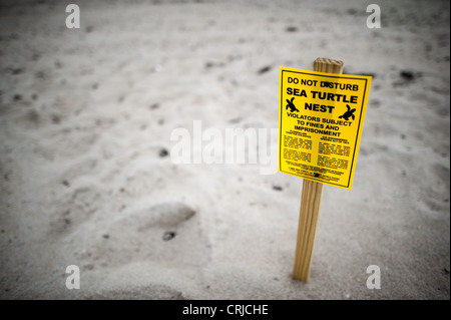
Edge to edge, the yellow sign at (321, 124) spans 19.8 cm.
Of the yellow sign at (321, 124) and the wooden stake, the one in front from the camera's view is the yellow sign.
